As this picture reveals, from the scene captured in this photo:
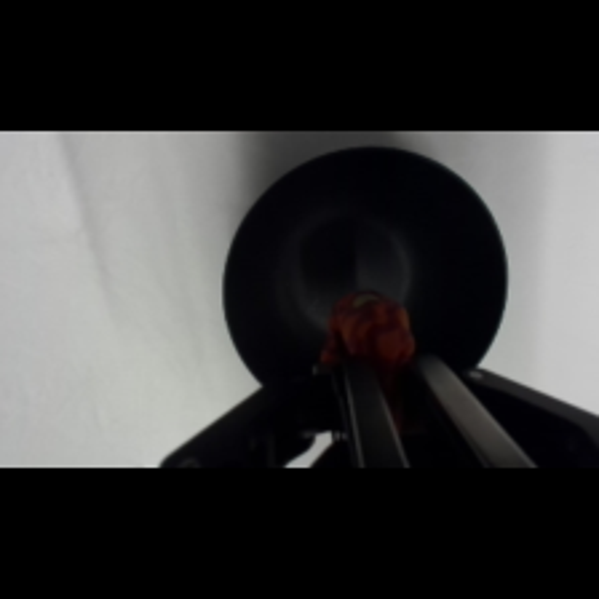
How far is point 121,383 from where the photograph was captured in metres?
0.276

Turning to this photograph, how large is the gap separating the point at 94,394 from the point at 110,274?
10.8cm

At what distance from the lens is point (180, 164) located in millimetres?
236

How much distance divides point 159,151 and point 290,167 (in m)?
0.095

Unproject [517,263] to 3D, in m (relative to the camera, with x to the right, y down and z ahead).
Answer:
(0.172, -0.032, 0.257)

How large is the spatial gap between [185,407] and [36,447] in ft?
0.465

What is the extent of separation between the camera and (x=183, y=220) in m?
0.245

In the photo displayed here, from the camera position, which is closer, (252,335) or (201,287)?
(252,335)

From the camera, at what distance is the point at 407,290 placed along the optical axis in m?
0.259

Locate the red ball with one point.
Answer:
[370, 332]

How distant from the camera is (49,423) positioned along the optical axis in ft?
0.930

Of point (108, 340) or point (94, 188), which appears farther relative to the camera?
point (108, 340)

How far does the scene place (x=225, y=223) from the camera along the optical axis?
0.246 metres

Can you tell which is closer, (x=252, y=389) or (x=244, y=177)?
(x=244, y=177)

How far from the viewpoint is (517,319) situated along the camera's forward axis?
268mm

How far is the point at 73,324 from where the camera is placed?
0.263 m

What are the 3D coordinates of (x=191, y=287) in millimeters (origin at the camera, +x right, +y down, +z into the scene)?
(-87, -13, 257)

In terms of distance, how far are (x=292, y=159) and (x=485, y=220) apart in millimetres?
136
